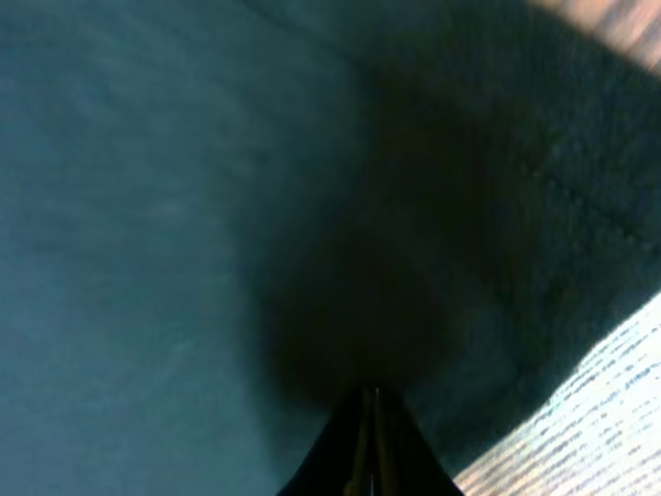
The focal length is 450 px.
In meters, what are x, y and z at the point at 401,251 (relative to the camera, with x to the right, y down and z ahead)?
(0.014, 0.001, 0.084)

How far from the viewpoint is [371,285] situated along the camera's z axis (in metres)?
0.088

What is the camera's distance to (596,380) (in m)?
0.085

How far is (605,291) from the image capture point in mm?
78

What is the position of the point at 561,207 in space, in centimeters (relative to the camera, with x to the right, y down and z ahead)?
(4.0, -0.7, 7.4)

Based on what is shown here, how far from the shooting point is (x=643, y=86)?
0.064m

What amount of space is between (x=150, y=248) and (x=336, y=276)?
39 mm

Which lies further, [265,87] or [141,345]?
[141,345]

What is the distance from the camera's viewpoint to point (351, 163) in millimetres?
79

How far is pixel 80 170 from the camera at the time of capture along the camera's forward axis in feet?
0.303

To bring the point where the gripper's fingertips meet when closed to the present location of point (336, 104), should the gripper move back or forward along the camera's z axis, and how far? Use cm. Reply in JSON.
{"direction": "back", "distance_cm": 1.8}

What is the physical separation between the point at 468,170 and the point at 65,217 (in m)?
0.082

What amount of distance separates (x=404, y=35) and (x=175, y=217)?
0.055 m

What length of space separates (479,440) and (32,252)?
0.351 feet

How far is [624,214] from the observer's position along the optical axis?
0.072 m

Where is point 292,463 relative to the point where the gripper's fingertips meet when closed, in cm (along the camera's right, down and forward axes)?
(-1.7, 1.8, 1.6)

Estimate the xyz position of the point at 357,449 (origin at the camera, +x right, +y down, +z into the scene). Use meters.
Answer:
(0.004, 0.030, 0.066)

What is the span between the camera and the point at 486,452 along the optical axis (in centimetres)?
9.8

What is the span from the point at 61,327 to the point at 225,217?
0.053 meters

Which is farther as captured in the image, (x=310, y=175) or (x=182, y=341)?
(x=182, y=341)

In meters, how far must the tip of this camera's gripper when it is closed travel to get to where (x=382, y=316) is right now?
0.021

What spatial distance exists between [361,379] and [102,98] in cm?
7.5

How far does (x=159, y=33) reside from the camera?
0.256 ft

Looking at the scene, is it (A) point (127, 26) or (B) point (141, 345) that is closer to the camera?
(A) point (127, 26)

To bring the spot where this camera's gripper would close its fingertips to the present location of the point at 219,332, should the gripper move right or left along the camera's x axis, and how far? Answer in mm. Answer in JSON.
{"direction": "left", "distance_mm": 32}
